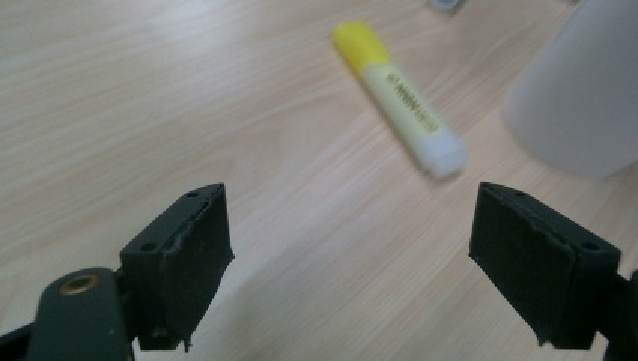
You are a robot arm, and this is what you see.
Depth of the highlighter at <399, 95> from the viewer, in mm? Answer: Looks like 190 mm.
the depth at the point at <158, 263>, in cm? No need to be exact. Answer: Its depth is about 6 cm.
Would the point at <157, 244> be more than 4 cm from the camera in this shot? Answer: yes
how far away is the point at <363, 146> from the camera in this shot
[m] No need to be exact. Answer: I'd say 0.19 m.
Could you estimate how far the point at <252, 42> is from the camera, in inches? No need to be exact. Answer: Approximately 8 in.
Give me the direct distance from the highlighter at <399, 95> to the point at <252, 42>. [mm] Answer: Somewhere around 104 mm.
